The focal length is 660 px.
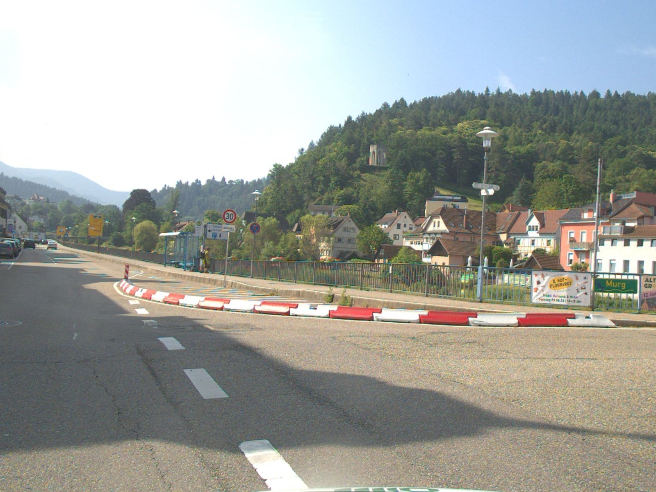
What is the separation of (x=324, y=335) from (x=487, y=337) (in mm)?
2778

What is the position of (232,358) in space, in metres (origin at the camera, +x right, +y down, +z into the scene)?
(-1.24, 1.40, 8.69)

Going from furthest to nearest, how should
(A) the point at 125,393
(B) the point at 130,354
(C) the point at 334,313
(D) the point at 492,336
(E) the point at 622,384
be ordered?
(C) the point at 334,313 → (D) the point at 492,336 → (B) the point at 130,354 → (E) the point at 622,384 → (A) the point at 125,393

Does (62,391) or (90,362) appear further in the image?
(90,362)

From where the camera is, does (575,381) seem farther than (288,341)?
No

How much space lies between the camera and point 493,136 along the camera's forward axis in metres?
17.4

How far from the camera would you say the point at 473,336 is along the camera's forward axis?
11193mm

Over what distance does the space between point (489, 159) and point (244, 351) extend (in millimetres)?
10237

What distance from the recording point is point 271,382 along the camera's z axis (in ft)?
23.3

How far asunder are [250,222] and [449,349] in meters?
25.6

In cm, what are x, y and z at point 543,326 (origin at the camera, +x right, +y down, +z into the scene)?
(425, 152, 1291)

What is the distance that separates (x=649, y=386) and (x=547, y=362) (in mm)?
1560

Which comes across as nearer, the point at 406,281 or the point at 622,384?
the point at 622,384

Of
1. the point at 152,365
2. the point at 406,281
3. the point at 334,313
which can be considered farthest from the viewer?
the point at 406,281

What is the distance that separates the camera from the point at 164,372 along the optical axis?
7670 millimetres

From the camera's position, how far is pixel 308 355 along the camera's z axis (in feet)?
29.3

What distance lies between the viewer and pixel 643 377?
755 cm

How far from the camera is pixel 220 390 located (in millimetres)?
6874

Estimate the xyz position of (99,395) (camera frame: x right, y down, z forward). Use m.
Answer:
(-2.23, 1.39, 6.56)

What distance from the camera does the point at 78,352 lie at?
29.5ft

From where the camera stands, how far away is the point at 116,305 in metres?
17.2

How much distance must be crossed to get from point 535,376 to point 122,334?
6602 millimetres

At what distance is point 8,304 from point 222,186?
41.3 ft
